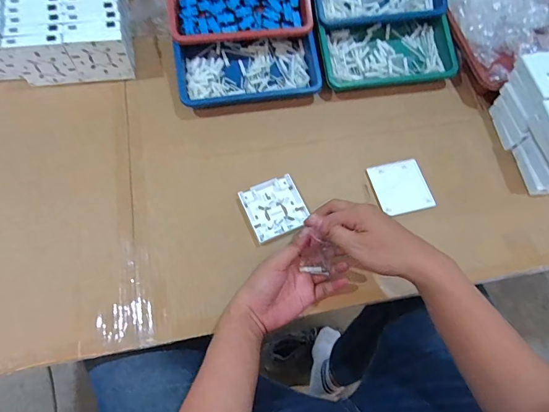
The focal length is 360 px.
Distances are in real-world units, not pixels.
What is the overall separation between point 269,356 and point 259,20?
849mm

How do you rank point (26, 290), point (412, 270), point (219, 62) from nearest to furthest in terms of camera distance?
point (412, 270) < point (26, 290) < point (219, 62)

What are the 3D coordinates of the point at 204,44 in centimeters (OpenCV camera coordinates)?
(-12.0, -27.8, 62.9)

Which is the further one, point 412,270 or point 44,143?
point 44,143

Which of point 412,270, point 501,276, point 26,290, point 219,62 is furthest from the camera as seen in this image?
point 219,62

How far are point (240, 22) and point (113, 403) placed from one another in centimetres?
60.4

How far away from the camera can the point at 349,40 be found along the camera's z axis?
0.663 m

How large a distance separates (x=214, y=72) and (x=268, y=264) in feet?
1.183

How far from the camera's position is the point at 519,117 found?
0.585m

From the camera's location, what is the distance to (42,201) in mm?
544

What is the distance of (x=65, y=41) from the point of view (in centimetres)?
56.3

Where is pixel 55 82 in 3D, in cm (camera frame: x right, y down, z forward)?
(-37.4, -21.0, 62.1)

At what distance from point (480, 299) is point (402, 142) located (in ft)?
1.008

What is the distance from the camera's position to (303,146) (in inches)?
24.28

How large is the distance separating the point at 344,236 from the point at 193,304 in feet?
0.767

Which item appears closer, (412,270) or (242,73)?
(412,270)

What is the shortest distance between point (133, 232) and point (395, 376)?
418 mm

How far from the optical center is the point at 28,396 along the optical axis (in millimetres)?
1077

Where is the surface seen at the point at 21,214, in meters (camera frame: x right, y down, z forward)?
(-0.376, 0.013, 0.541)

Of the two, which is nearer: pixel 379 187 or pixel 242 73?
pixel 379 187

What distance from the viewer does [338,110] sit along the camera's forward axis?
633mm

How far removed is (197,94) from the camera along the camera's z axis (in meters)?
0.610

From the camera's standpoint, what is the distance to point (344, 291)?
514 mm
